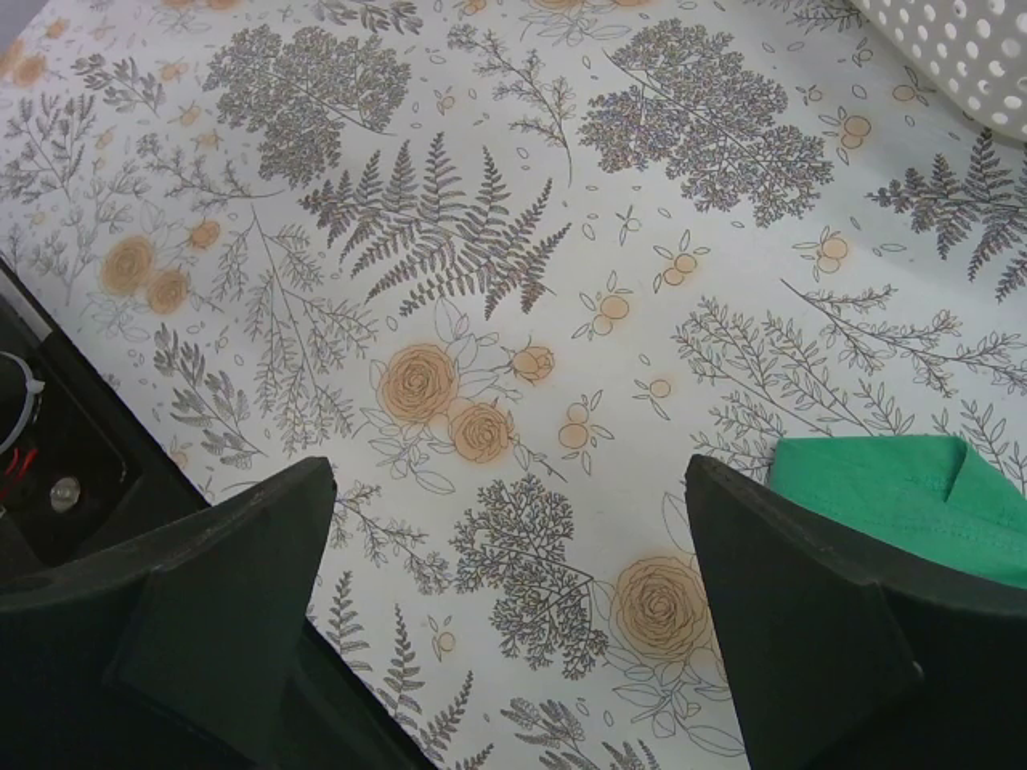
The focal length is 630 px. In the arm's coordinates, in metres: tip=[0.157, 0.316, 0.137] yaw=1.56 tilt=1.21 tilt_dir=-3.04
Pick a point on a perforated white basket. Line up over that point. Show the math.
Perforated white basket: pixel (968, 44)
Going straight down, the gripper lands at: (597, 527)
Gap right in the picture: about 0.150 m
Gap up in the picture: about 0.165 m
Picture right, in the arm's axes = (cos(yaw), sin(yaw)) = (cos(1.56), sin(1.56)) = (0.011, 1.000)
Picture up, in the arm's axes = (-sin(yaw), cos(yaw)) = (-1.000, 0.011)
Move = gap right * picture right + gap up * picture up = 0.150 * (0.011, 1.000) + 0.165 * (-1.000, 0.011) = (-0.163, 0.152) m
Target = tip + move = (0.157, 0.316) + (-0.163, 0.152) = (-0.006, 0.468) m
Length of the move = sqrt((-0.163)^2 + 0.152^2) = 0.223 m
Lined up before moving (within 0.02 m)? 0.223 >= 0.02, so no
